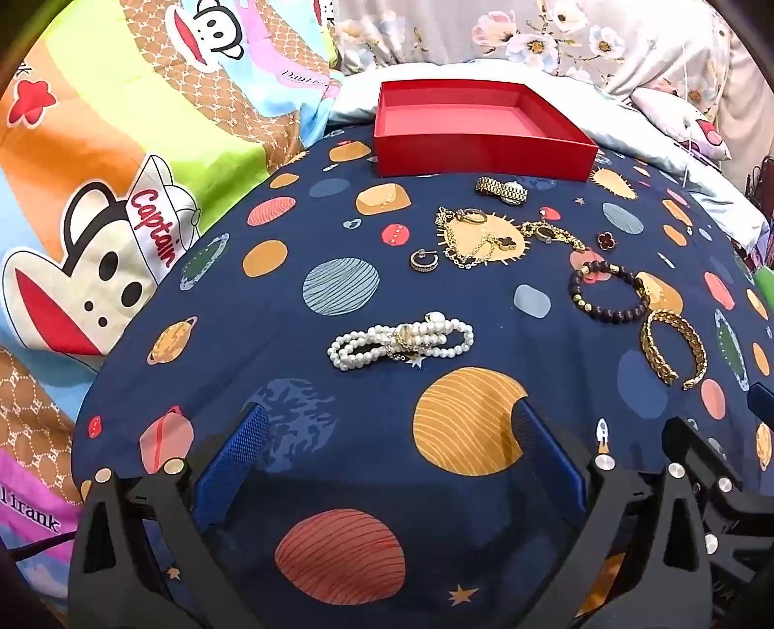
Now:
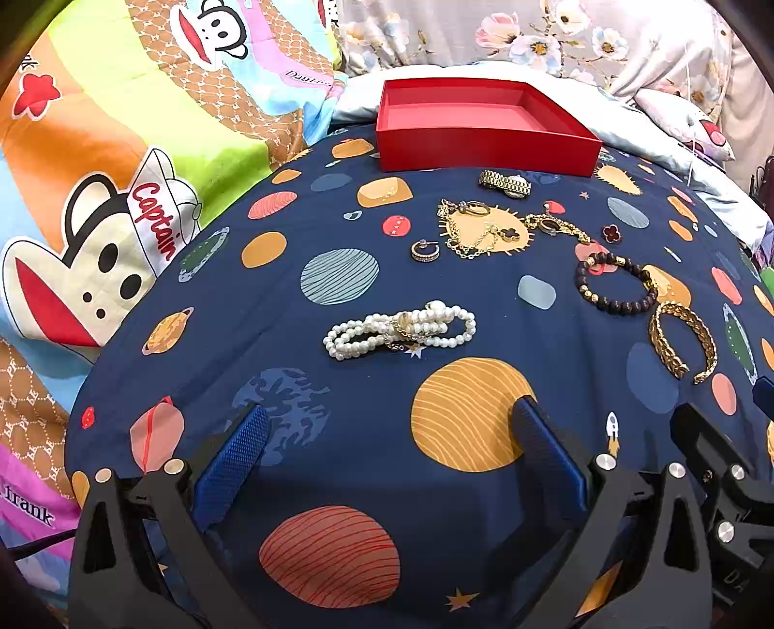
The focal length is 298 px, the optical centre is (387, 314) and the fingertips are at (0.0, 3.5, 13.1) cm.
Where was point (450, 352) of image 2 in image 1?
[449, 362]
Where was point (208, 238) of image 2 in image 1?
[208, 245]
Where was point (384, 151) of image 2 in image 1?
[381, 156]
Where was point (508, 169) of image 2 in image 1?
[505, 175]
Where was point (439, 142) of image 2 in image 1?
[436, 148]
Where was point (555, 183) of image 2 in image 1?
[551, 189]
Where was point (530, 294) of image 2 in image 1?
[526, 303]
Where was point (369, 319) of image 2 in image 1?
[372, 331]
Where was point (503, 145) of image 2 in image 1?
[499, 150]
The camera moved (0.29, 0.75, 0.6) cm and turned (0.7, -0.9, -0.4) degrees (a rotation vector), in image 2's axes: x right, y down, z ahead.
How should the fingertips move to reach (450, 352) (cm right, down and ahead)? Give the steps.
In image 1: (449, 362)
Lens distortion: small
With the camera's turn undone = (449, 362) rotated by (-0.7, 0.9, 0.4) degrees = (454, 366)
Disparity in y = 366 - 352 = 14 px
Pixels from centre = 366 - 314 = 52 px
Depth = (focal length · move down - pixels from centre · move ahead) / disparity = (298 · 0.75 - 52 · 0.6) / 14 = (223.5 - 31.2) / 14 = 192.3 / 14 = 13.7 cm
Right of the camera = (x - centre x) · depth / focal length = (450 - 387) · 13.7 / 298 = 2.9 cm
Down from the camera = (y - centre y) · depth / focal length = (352 - 314) · 13.7 / 298 = 1.7 cm
From the fingertips = (right, down, depth) - fingertips = (2.9, 1.7, 13.7) - (0.0, 3.5, 13.1) = (2.9, -1.8, 0.6) cm
Between the fingers? maybe
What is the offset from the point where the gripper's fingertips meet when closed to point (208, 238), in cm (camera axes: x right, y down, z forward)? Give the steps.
In image 1: (208, 245)
Lens distortion: too large to triangulate
Depth by eye ≈ 23.1 cm
Right of the camera ≈ -16.4 cm
Down from the camera ≈ -6.9 cm
From the fingertips = (right, down, depth) - fingertips = (-16.4, -6.9, 23.1) - (0.0, 3.5, 13.1) = (-16.4, -10.4, 10.0) cm
Between the fingers? no
